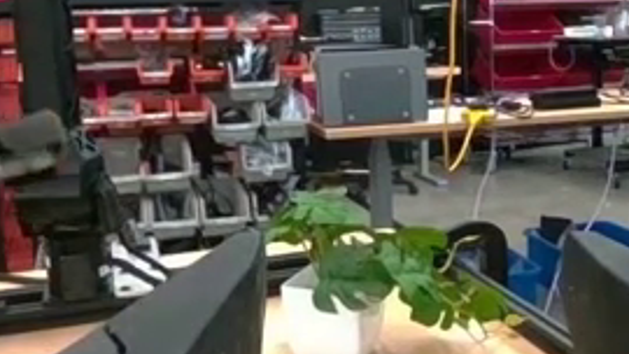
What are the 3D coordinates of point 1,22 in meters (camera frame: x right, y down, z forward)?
(-0.971, -0.483, 2.346)

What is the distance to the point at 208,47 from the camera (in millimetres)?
2317

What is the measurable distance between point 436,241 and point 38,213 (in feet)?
1.16

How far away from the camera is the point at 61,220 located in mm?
695

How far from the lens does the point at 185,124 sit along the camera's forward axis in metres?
2.32

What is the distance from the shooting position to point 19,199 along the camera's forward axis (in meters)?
0.68

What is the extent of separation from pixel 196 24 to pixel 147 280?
1647mm

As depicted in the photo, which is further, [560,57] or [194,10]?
[560,57]

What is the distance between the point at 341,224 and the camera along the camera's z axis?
0.56 meters

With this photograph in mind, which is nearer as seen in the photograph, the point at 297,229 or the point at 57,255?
the point at 297,229

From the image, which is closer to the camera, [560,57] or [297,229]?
[297,229]

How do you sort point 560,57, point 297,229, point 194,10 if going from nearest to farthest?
point 297,229 < point 194,10 < point 560,57

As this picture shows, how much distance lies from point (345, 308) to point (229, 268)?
17.55 inches

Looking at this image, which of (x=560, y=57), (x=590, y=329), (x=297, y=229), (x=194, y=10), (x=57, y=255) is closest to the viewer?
(x=590, y=329)

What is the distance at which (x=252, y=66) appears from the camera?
90.62 inches

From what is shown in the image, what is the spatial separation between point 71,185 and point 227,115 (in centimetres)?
168.1

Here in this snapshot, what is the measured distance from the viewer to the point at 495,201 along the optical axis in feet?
12.33

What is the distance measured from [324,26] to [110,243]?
159.86 inches

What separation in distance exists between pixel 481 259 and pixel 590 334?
27.87 inches

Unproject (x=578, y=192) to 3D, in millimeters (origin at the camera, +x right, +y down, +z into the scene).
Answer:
(1371, 76, 3871)

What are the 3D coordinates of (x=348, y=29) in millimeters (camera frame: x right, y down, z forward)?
(214, -932, 4693)

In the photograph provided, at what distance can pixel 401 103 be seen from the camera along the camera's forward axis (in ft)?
7.81

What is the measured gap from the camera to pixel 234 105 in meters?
2.33
